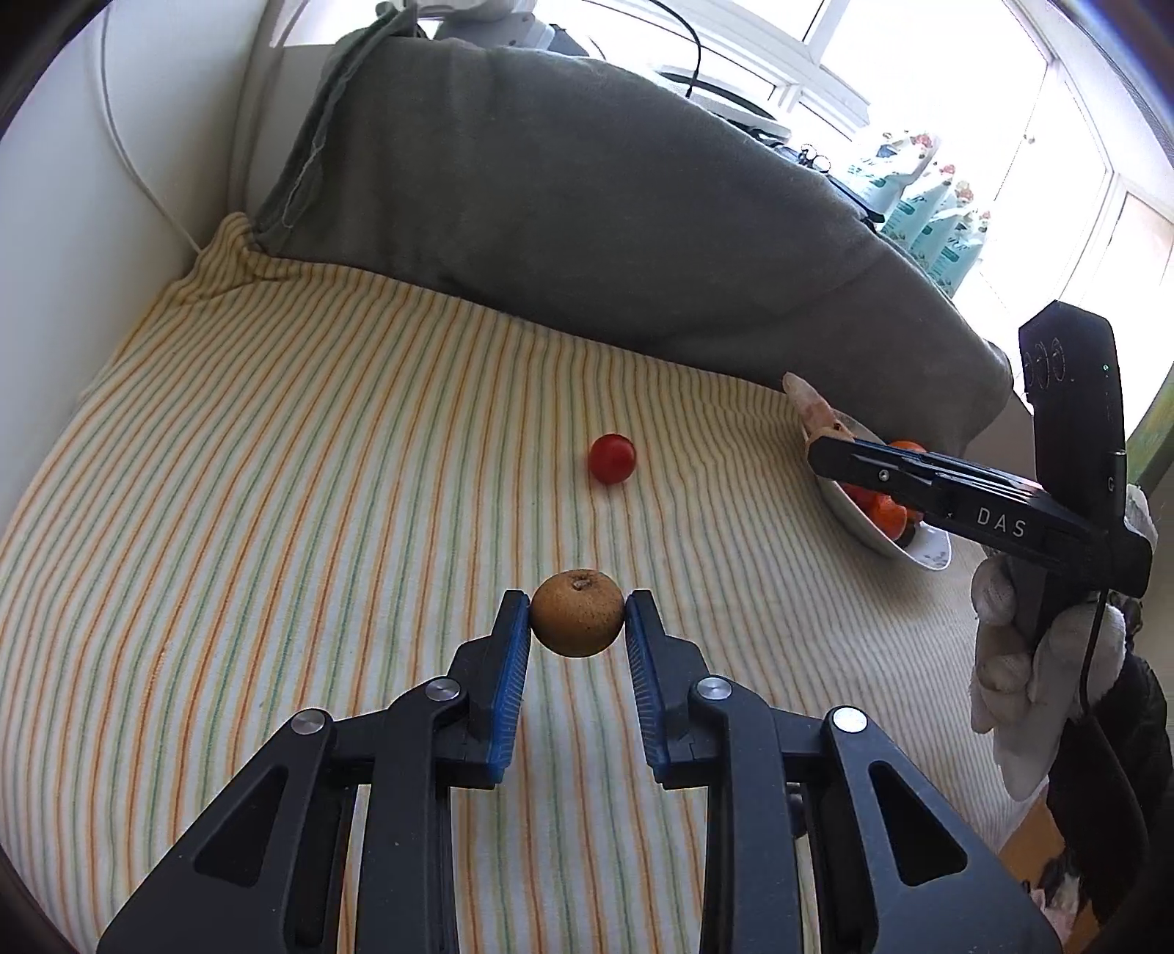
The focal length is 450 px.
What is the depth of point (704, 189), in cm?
23.7
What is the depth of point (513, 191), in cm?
24.1
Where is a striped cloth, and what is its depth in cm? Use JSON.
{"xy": [307, 478], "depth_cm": 16.6}
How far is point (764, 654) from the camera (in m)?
0.19
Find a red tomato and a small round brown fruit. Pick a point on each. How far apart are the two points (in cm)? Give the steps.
Red tomato: pixel (613, 455), depth ≈ 22.2 cm
Small round brown fruit: pixel (577, 610), depth ≈ 10.7 cm
Difference across the image ≈ 4.9 cm
Depth difference = 22.2 - 10.7 = 11.5 cm
Straight-line distance = √(difference across the image² + depth difference²) = √(4.9² + 11.5²) = 12.5 cm
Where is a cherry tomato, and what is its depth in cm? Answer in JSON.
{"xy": [890, 518], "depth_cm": 26.4}
